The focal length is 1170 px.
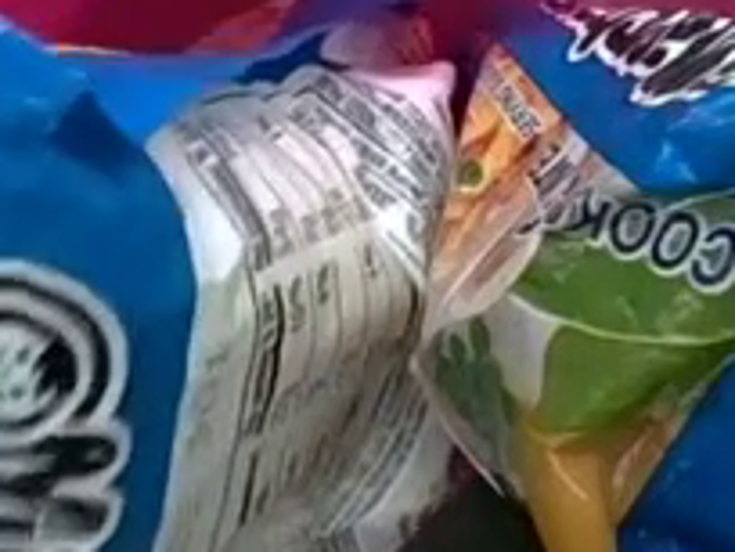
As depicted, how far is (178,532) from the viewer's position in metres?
0.10

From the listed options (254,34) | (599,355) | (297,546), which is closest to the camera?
(599,355)

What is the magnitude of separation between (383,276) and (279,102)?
0.060 ft

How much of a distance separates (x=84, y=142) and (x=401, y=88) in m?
0.05

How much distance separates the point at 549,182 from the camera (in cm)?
8.9

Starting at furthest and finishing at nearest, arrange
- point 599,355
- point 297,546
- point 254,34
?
point 254,34
point 297,546
point 599,355

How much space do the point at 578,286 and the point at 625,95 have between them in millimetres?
18

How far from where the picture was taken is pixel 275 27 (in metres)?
0.14

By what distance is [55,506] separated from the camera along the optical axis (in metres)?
0.09

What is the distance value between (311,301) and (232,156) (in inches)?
0.52

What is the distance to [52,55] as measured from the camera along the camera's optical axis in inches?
3.19

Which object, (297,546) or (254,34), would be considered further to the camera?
(254,34)

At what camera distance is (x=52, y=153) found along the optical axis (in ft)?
0.27

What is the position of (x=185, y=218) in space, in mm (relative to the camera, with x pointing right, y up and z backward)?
(-12, 4, -87)

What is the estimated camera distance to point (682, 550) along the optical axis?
0.07 meters

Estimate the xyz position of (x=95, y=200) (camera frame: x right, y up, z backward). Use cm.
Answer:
(-1.8, 0.5, -8.3)

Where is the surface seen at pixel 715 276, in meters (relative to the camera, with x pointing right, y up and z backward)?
(0.023, 0.000, -0.074)

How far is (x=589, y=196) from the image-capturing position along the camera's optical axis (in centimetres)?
8.4

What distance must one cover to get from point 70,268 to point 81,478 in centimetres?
1.7

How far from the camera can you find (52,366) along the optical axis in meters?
0.09

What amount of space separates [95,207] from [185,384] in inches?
0.60

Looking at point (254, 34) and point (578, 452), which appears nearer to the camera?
point (578, 452)
